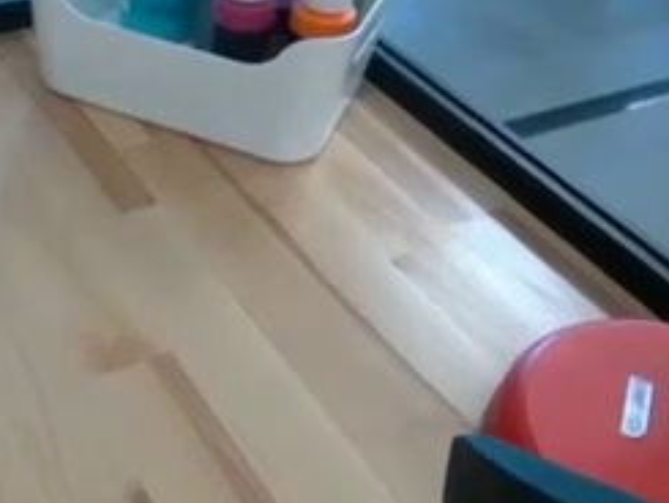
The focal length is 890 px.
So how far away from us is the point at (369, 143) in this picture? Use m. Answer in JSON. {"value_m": 0.548}
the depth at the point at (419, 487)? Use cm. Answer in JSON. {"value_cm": 36.5}
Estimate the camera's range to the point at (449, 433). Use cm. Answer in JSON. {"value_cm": 39.0}
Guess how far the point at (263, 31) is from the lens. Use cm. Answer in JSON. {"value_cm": 48.9}
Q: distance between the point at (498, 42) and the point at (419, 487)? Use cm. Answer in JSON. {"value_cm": 235.3}
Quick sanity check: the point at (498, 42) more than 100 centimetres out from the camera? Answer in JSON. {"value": true}
